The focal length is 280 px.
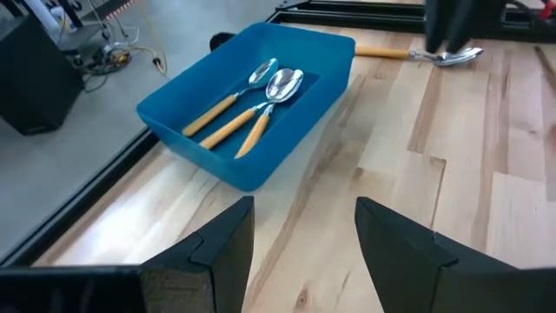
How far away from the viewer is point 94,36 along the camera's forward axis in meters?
2.821

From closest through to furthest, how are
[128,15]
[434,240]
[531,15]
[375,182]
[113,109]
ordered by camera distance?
[434,240]
[375,182]
[531,15]
[113,109]
[128,15]

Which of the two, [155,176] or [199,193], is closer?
[199,193]

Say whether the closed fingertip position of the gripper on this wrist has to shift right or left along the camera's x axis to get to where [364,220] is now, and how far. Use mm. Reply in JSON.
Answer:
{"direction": "right", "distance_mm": 18}

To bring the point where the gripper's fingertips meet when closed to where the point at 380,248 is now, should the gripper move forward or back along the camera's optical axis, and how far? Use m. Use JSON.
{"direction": "back", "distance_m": 0.025}

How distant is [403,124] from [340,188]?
126 millimetres

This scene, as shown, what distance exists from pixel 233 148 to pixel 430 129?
24.7 centimetres

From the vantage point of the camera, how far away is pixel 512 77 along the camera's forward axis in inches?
14.93

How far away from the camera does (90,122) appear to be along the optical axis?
1965 millimetres

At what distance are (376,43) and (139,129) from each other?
5.685ft

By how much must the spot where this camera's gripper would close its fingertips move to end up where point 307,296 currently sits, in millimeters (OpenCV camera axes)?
(13, 98, 130)

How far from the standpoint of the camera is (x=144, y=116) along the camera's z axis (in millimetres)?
331

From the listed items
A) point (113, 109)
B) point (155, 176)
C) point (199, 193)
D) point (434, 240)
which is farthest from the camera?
point (113, 109)

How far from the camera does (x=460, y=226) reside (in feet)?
0.848

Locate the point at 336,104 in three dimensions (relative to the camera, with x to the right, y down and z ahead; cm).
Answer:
(7.9, -7.7, 39.7)

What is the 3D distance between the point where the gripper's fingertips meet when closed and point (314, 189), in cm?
20.3

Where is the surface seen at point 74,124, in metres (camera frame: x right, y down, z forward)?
(-1.464, -0.243, 1.977)

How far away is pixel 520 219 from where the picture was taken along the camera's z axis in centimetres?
25.4

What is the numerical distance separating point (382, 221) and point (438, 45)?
185mm

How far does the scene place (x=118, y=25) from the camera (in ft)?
9.956

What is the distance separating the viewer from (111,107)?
2054 mm

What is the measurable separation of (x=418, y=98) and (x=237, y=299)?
381 millimetres

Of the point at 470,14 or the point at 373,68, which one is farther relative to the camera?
the point at 373,68

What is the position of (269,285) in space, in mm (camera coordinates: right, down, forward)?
(-10, 113, 250)

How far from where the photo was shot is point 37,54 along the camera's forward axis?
191.0 centimetres

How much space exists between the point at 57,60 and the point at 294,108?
2531mm

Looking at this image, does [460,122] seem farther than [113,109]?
No
